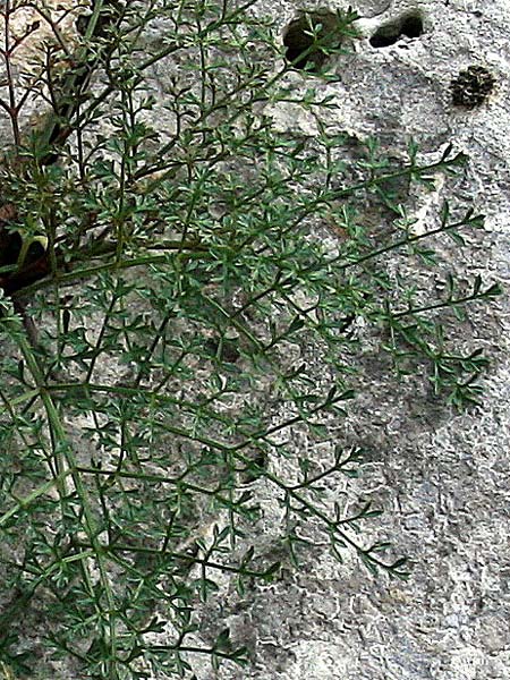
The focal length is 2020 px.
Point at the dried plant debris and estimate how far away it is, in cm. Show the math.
Position in the image: (472, 86)
Endpoints: (453, 103), (489, 70)
Apparent size = √((489 − 453)² + (103 − 70)²) = 49 px
Physical size ≈ 1.7 cm
Depth = focal length × physical size ÷ apparent size = 2020 × 1.7 ÷ 49 = 70.1 cm
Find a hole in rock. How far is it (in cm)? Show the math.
Position in the image: (307, 41)
Endpoints: (294, 67), (329, 11)
Apparent size = √((329 − 294)² + (67 − 11)²) = 66 px
Physical size ≈ 2.3 cm
Depth = focal length × physical size ÷ apparent size = 2020 × 2.3 ÷ 66 = 70.4 cm
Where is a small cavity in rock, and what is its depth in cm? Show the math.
Position in the image: (398, 31)
Endpoints: (370, 42), (422, 20)
Apparent size = √((422 − 370)² + (42 − 20)²) = 56 px
Physical size ≈ 2.0 cm
Depth = focal length × physical size ÷ apparent size = 2020 × 2.0 ÷ 56 = 72.1 cm
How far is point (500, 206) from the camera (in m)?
0.684
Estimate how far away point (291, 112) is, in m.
0.695
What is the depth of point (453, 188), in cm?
68.7
